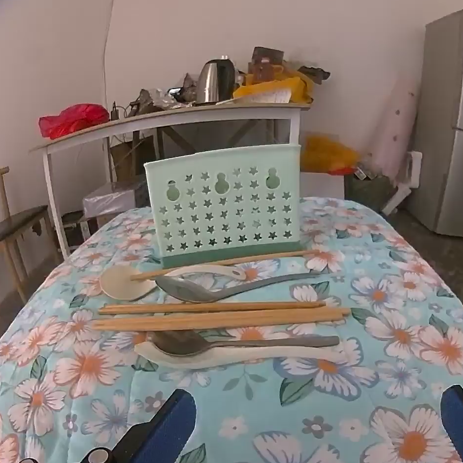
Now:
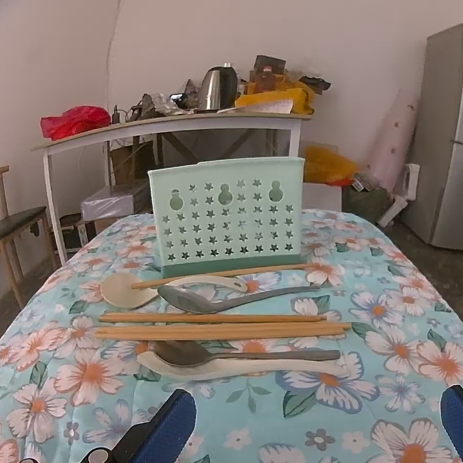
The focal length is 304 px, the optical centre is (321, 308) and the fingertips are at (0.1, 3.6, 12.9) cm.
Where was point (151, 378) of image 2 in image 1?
[148, 368]
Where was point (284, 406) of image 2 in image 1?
[281, 393]
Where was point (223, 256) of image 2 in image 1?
[221, 245]
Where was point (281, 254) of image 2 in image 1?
[280, 241]
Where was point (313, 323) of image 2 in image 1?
[311, 309]
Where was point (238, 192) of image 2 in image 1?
[235, 181]
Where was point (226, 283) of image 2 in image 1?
[225, 272]
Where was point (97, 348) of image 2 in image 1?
[96, 341]
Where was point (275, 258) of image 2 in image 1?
[274, 245]
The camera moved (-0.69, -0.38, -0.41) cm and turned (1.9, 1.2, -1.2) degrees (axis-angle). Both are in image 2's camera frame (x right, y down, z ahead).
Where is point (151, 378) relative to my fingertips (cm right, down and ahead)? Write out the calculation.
Match in image 1: (148, 368)
Lens distortion: large, but it mostly cancels out here
Corrected for the turn = (148, 368) rotated by (-1.9, -1.2, 1.2) degrees = (137, 376)
Shift in x = 137 − 151 = -14 px
Pixels from centre = 137 − 321 = -184 px
Depth = (focal length × move right − pixels from centre × move ahead) / shift = (304 × (-0.69) − (-184) × (-0.41)) / (-14) = (-209.76 − 75.44) / (-14) = -285.2 / (-14) = 20.4 cm
Right of the camera ≈ -13.2 cm
Down from the camera ≈ 5.4 cm
From the fingertips = (right, down, depth) − fingertips = (-13.2, 5.4, 20.4) − (0.1, 3.6, 12.9) = (-13.3, 1.8, 7.5) cm
Would closing now pinch that exact spot? no
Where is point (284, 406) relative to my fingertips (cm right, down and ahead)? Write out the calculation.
Match in image 1: (281, 393)
Lens distortion: small
Corrected for the turn = (281, 393) rotated by (-1.9, -1.2, 1.2) degrees = (272, 403)
Shift in x = 272 − 284 = -12 px
Pixels from centre = 272 − 321 = -49 px
Depth = (focal length × move right − pixels from centre × move ahead) / shift = (304 × (-0.69) − (-49) × (-0.41)) / (-12) = (-209.76 − 20.09) / (-12) = -229.85 / (-12) = 19.2 cm
Right of the camera ≈ -2.4 cm
Down from the camera ≈ 6.4 cm
From the fingertips = (right, down, depth) − fingertips = (-2.4, 6.4, 19.2) − (0.1, 3.6, 12.9) = (-2.5, 2.8, 6.3) cm
Would closing now pinch that exact spot? no
